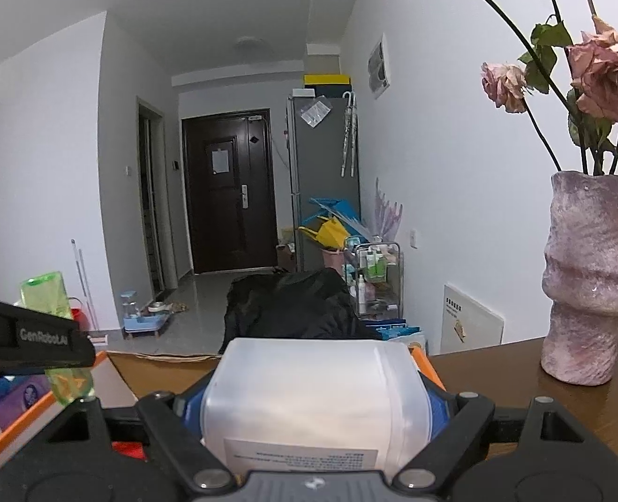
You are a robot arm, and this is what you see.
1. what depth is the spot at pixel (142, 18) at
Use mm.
around 2317 mm
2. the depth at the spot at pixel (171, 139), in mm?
around 3968 mm
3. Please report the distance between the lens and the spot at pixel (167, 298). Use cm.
around 337.7 cm
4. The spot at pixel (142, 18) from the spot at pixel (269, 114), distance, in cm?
around 225.4 cm
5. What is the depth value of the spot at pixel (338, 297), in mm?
around 1383 mm
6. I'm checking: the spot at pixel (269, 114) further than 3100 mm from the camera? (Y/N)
Y
